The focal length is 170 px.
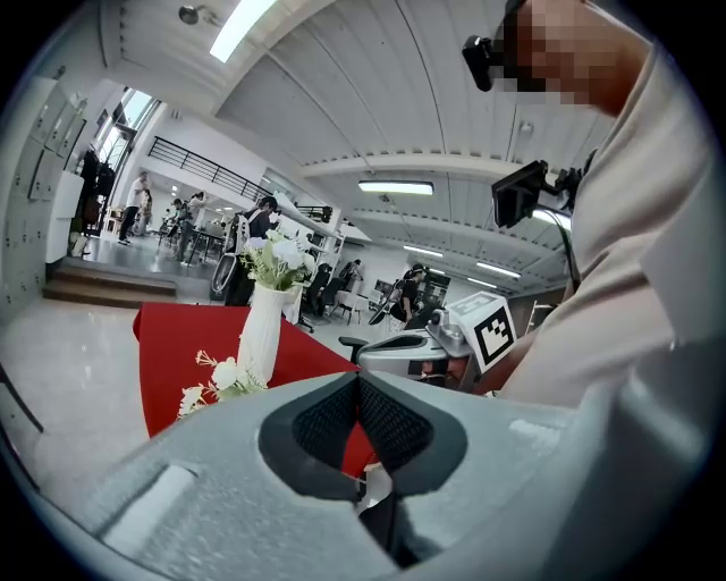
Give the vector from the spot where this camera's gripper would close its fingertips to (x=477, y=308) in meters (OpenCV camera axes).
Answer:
(0.131, -0.028, 0.068)

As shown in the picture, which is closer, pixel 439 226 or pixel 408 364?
pixel 408 364

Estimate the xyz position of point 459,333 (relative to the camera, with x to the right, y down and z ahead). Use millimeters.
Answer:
(118, 54, 180)

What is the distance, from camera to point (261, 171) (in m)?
6.55

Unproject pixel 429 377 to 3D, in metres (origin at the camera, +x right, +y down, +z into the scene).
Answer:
(0.083, 0.107, 0.180)

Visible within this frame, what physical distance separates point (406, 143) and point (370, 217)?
2643 mm

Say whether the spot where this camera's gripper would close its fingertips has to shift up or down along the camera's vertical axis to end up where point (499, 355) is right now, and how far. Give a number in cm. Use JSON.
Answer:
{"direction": "down", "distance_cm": 2.5}

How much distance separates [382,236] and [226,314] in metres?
5.16

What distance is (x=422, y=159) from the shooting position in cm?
185.8

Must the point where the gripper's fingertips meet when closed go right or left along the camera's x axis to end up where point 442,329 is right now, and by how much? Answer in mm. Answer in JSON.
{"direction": "right", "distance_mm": 99}

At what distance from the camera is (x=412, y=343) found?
0.755 feet

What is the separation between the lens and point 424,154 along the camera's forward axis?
1.84 m

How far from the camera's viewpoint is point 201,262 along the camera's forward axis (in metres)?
2.96

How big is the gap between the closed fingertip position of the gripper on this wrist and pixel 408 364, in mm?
92

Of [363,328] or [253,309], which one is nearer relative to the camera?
[253,309]

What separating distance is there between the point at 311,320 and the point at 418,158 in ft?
10.95

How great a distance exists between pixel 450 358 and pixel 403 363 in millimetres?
54

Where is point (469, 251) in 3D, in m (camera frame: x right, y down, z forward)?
(3.213, -1.045, 4.463)

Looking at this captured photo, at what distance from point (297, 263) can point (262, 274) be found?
7.9cm

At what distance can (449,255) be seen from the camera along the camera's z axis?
485.3 centimetres

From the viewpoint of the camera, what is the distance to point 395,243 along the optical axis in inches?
200.48

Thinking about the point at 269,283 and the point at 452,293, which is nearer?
the point at 269,283

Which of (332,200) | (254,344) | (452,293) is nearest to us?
(254,344)

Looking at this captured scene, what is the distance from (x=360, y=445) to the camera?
0.31 meters

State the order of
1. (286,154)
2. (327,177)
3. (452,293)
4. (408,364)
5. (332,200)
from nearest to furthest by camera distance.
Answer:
(408,364) → (286,154) → (327,177) → (332,200) → (452,293)

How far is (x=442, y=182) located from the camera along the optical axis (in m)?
2.25

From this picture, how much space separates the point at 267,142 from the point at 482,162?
331.9 cm
